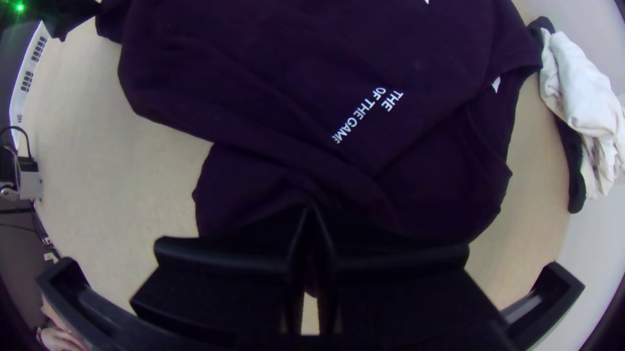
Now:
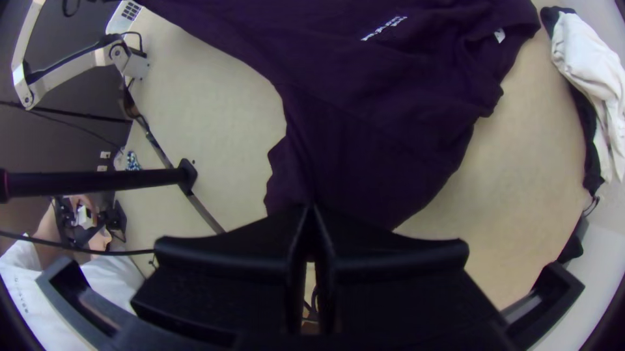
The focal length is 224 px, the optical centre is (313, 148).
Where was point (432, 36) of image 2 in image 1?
[432, 132]
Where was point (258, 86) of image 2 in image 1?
hidden
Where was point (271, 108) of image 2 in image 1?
hidden
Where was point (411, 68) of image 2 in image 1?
[407, 208]
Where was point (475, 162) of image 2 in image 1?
[475, 265]
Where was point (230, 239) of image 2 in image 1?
on the gripper
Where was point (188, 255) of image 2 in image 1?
on the gripper
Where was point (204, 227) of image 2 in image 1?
out of view
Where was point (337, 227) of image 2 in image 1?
on the gripper
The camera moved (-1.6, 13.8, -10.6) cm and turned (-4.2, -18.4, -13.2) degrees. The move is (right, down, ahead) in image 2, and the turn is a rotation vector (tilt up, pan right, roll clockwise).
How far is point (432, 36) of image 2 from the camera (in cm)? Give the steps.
Match in image 1: (432, 132)
Lens distortion: too large to triangulate
Depth ≈ 21.4 cm
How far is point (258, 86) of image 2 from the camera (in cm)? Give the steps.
Match in image 1: hidden, so can't triangulate
Depth ≈ 31.0 cm
